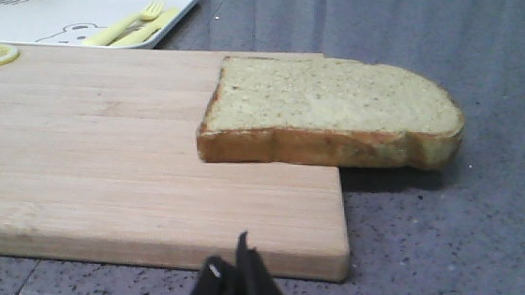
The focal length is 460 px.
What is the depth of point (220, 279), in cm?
9.8
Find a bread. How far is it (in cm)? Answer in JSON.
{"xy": [332, 109], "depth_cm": 26.0}
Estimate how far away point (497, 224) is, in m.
0.225
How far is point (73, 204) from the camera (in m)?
0.216
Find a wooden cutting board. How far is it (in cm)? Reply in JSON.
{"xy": [87, 155], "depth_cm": 25.2}
